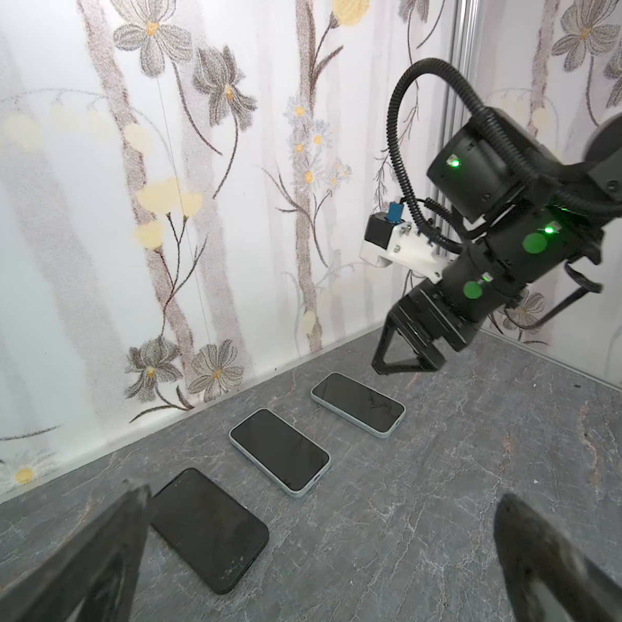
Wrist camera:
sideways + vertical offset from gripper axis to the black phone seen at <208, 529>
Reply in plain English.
Shift 12.3 cm left and 29.8 cm down.
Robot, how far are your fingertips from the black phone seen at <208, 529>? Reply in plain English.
37.1 cm away.
